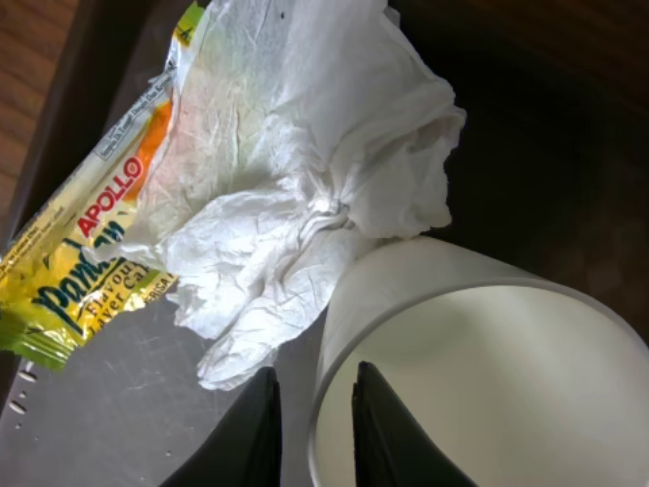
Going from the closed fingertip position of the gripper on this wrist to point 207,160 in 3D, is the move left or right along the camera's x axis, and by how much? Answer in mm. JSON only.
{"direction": "left", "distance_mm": 34}

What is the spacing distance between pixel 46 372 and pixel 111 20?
0.139 metres

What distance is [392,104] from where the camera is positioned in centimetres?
14.2

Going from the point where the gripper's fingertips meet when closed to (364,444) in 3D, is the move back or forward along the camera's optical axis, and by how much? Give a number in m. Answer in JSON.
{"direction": "back", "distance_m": 0.030}

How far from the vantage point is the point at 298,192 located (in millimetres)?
145

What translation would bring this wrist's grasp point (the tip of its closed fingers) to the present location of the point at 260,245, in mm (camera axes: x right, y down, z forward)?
(-18, -34, 51)

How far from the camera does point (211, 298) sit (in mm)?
151

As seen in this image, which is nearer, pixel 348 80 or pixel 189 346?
pixel 348 80

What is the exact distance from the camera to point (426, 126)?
14.7 cm

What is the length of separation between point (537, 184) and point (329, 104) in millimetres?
88

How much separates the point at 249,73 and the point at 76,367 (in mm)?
136

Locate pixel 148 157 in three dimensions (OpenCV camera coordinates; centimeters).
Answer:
(-5.9, -2.9, 14.4)

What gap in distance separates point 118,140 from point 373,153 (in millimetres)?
83

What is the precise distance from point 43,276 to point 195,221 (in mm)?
58

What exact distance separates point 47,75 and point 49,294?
0.077 m

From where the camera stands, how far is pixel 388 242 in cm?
15.1

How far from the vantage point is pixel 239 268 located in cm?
14.7

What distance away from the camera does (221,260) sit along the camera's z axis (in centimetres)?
14.4

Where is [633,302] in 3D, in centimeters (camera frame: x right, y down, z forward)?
(12.8, 2.4, 18.5)

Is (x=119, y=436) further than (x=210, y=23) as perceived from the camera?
Yes

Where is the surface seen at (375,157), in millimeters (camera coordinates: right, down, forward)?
(16, -28, 144)

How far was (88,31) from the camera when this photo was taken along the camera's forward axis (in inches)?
5.50

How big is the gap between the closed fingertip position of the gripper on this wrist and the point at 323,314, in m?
0.081

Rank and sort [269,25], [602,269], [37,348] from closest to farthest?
1. [269,25]
2. [37,348]
3. [602,269]

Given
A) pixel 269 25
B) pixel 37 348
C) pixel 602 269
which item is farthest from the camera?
pixel 602 269

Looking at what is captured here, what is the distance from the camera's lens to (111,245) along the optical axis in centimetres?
14.5

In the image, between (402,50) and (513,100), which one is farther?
(513,100)
